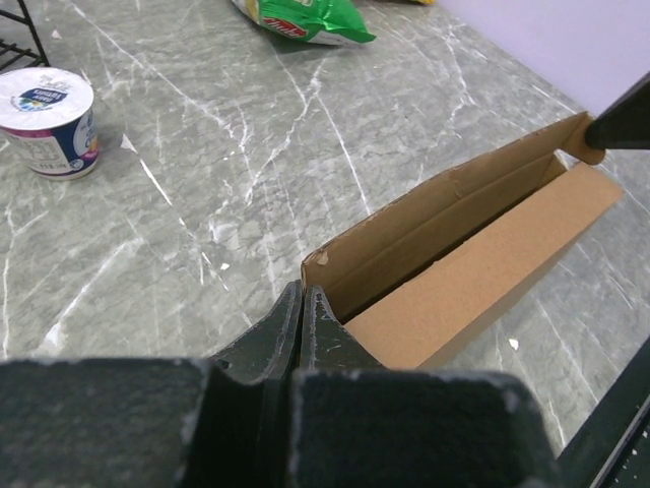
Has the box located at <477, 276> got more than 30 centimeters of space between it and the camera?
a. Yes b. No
b

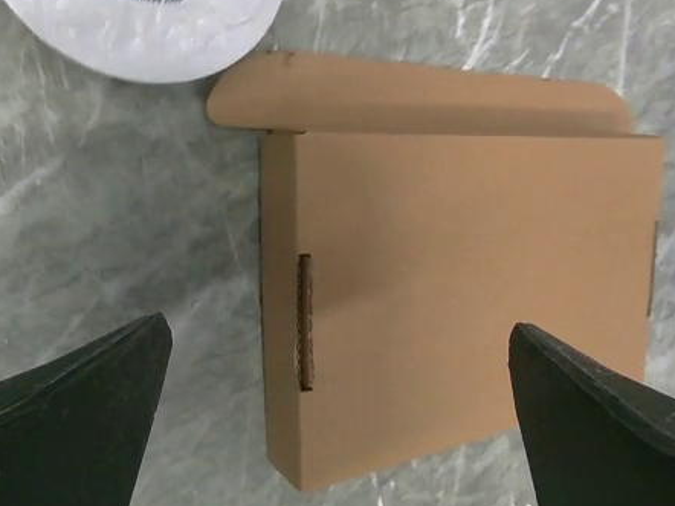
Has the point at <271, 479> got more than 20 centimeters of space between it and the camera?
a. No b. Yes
b

